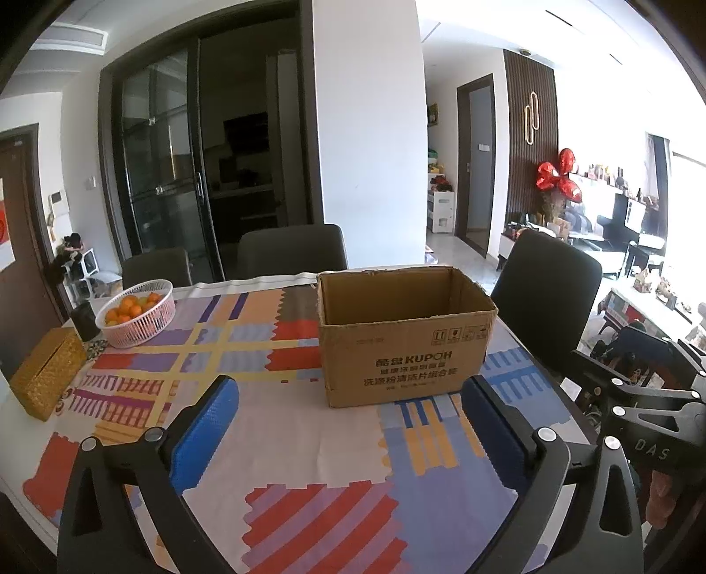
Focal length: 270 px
Compute the depth of the counter @ 287,446 in camera coordinates. In metres, please. Roughly is fine. -> about 0.3 meters
Compute the depth of the cardboard box @ 404,338 in camera coordinates. In metres, please. Roughly is fine. -> about 0.3 meters
Compute the depth of the point at 283,143 in camera coordinates. In metres, please. Roughly is fine. -> about 1.4 meters
Compute the depth of the point at 294,173 in camera coordinates. In metres, please. Roughly is fine. -> about 1.5 meters
